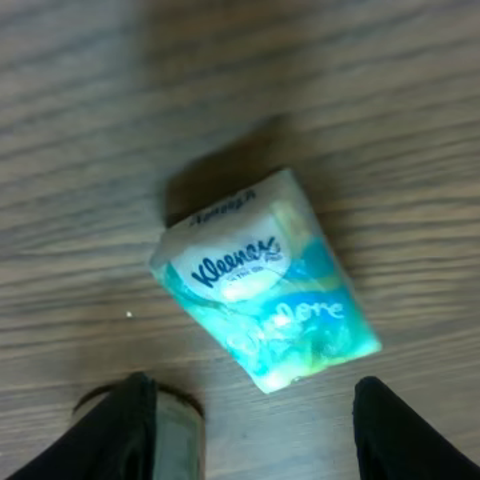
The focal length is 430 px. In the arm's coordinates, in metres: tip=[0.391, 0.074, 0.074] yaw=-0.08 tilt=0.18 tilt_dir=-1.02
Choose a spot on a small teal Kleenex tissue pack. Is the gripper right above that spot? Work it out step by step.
Small teal Kleenex tissue pack: pixel (267, 283)
Spot straight below the gripper: (250, 270)
Gap right in the image ≈ 0.005 m
Gap up in the image ≈ -0.006 m
Image right, in the arm's axes = (cos(yaw), sin(yaw)) = (cos(-0.08), sin(-0.08)) = (0.997, -0.080)
Image up, in the arm's axes = (-sin(yaw), cos(yaw)) = (0.080, 0.997)
Move = gap right × image right + gap up × image up = 0.005 × (0.997, -0.080) + (-0.006) × (0.080, 0.997) = (0.005, -0.006) m
Target = tip + move = (0.391, 0.074) + (0.005, -0.006) = (0.396, 0.068) m
Distance to move = √(0.005² + (-0.006)²) = 0.008 m
Lined up (within 0.02 m)? 0.008 < 0.02, so yes
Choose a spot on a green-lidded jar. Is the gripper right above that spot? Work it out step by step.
Green-lidded jar: pixel (183, 434)
Spot straight below the gripper: (250, 270)
Gap right in the image ≈ -0.031 m
Gap up in the image ≈ -0.098 m
Image right, in the arm's axes = (cos(yaw), sin(yaw)) = (cos(-0.08), sin(-0.08)) = (0.997, -0.080)
Image up, in the arm's axes = (-sin(yaw), cos(yaw)) = (0.080, 0.997)
Move = gap right × image right + gap up × image up = -0.031 × (0.997, -0.080) + (-0.098) × (0.080, 0.997) = (-0.039, -0.095) m
Target = tip + move = (0.391, 0.074) + (-0.039, -0.095) = (0.352, -0.021) m
Distance to move = √((-0.039)² + (-0.095)²) = 0.103 m
Lined up (within 0.02 m)? 0.103 ≥ 0.02, so no
